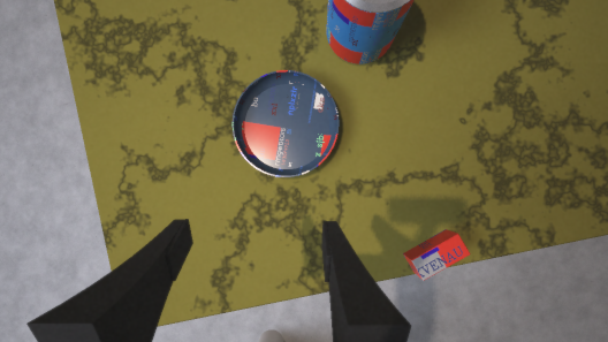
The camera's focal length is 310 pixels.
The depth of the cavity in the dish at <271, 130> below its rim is 17 millimeters.
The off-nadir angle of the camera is 4°.
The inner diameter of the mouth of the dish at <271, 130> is 109 millimeters.
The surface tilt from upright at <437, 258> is 90°.
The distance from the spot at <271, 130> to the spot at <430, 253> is 210 millimeters.
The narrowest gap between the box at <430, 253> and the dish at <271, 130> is 133 millimeters.
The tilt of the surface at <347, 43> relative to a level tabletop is 90°.
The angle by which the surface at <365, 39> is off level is 90°.
